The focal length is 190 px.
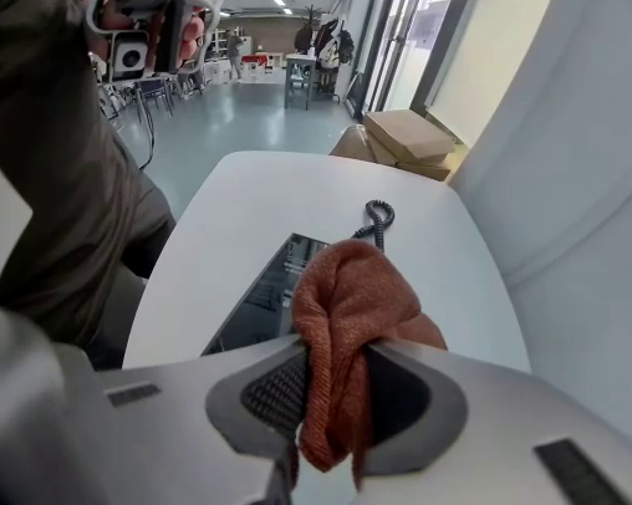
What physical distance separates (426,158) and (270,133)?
6.529 ft

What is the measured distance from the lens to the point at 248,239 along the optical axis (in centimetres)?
26.3

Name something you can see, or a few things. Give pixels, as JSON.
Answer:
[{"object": "single flat black desk phone", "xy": [258, 295]}]

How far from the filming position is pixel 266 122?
2046 millimetres

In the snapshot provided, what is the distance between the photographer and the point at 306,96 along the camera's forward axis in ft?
7.395

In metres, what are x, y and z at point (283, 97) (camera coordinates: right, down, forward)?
(-0.635, -2.679, 2.671)

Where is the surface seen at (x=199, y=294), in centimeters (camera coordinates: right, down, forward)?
(-14.3, 5.2, 21.2)

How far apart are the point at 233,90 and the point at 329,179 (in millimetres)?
4369

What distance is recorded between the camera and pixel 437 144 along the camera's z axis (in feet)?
1.373

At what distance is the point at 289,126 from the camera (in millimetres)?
2017

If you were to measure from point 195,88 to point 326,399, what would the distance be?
4.690 meters

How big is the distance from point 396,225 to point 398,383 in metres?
0.283

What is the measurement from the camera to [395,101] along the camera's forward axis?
1.323 meters

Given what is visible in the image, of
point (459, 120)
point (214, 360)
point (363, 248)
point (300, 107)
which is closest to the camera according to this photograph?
point (214, 360)

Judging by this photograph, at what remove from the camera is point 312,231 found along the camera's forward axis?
0.282 meters

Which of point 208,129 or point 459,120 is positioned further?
point 208,129

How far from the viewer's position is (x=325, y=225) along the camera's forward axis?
0.958ft

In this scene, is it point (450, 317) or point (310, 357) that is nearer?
point (310, 357)
